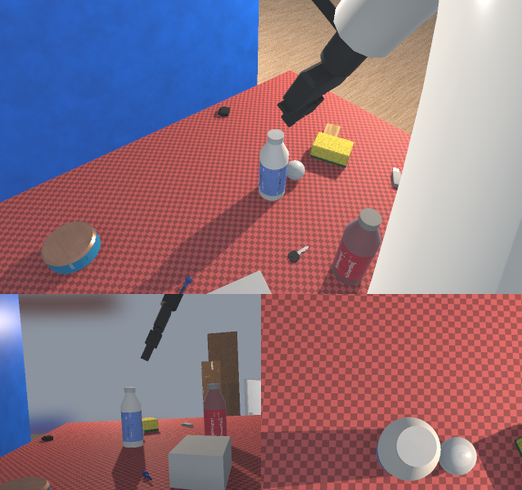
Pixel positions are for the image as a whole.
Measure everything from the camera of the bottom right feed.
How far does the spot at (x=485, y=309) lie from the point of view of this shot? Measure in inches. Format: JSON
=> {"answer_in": 17.5}
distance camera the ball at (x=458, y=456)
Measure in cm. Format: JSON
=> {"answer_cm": 36.2}
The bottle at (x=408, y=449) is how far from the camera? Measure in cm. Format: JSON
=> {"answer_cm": 24.7}
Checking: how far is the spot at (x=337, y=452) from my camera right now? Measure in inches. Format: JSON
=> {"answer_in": 15.6}
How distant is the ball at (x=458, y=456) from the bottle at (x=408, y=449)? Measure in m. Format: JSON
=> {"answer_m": 0.131}
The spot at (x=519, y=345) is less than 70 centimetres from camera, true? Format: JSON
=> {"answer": true}
